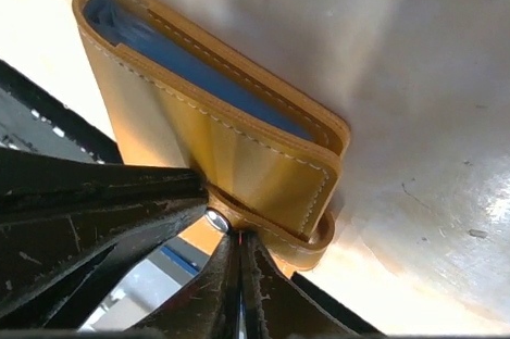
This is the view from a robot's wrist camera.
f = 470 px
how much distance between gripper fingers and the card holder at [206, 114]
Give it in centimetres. 5.4 centimeters
